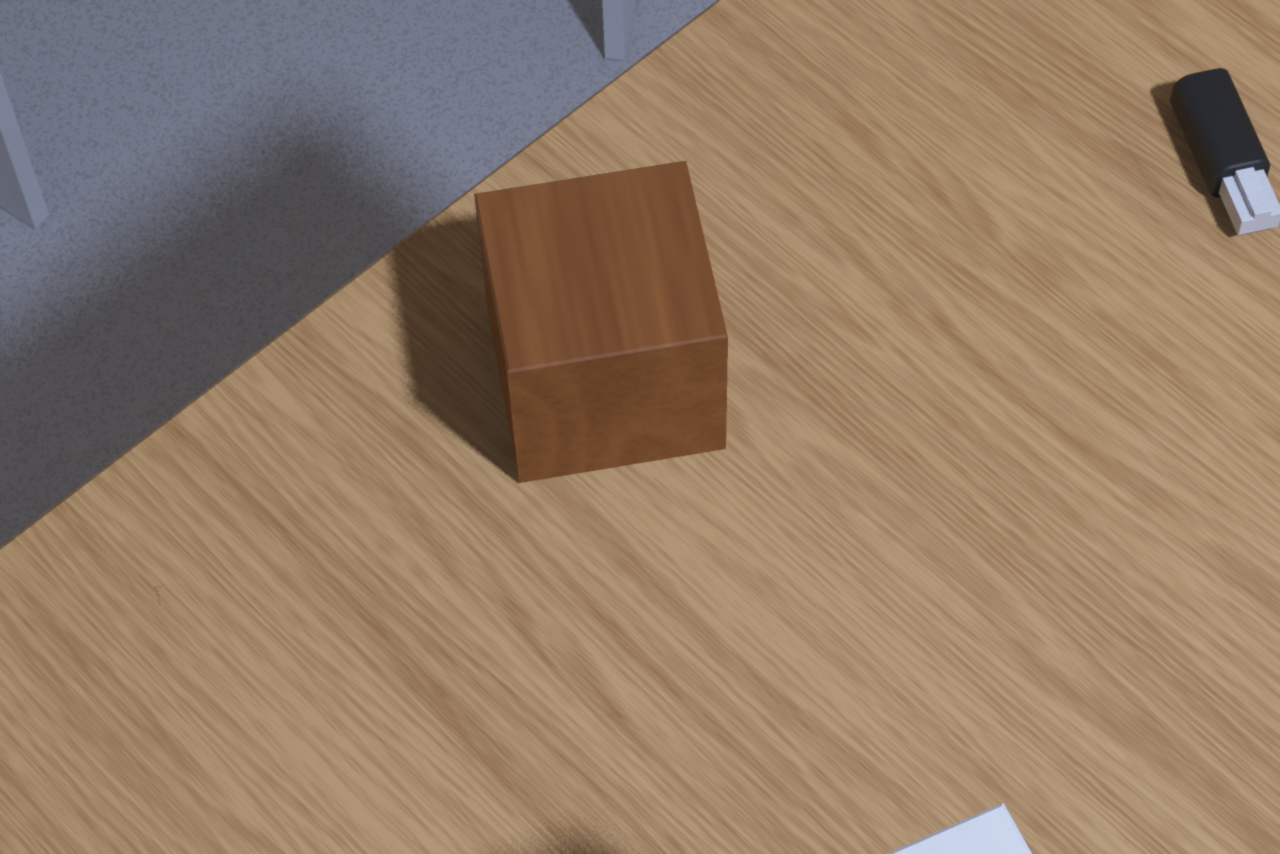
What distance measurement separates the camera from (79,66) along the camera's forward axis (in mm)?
1946

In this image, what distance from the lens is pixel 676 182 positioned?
0.697 meters

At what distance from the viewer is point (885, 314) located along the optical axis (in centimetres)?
74.1

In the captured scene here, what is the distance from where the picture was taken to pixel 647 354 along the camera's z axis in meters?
0.674

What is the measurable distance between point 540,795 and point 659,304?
123 millimetres

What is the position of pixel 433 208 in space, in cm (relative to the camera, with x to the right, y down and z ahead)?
(-14.0, -14.8, 187.7)

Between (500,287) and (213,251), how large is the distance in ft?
3.968

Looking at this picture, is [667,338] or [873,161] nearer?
[667,338]

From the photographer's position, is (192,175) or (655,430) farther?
(192,175)

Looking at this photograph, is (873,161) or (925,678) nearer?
(925,678)

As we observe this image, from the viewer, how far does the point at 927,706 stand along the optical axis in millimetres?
681

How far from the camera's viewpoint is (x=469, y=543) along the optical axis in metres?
0.707

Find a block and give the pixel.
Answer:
(604, 320)

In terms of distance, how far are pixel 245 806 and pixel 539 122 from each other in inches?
50.38

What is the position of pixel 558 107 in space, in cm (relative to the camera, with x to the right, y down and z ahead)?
(-5.7, -22.2, 192.0)

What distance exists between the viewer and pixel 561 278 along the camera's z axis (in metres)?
0.683

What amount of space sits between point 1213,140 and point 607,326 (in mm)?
188

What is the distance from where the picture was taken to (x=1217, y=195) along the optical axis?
2.481ft
